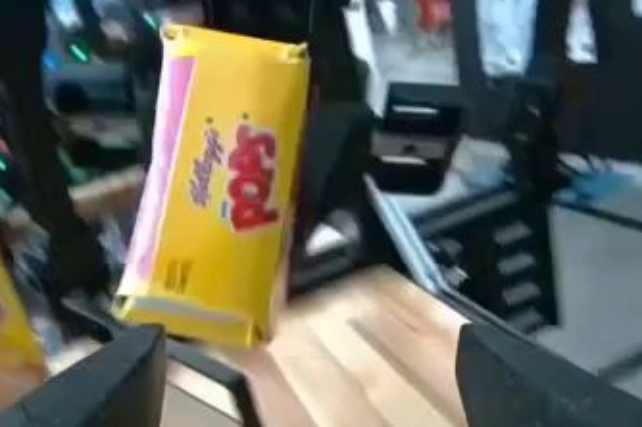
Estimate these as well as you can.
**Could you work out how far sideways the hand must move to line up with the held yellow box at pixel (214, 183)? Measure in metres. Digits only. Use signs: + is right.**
-0.023

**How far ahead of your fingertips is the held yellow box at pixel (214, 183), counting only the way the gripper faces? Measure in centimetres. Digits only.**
5.4

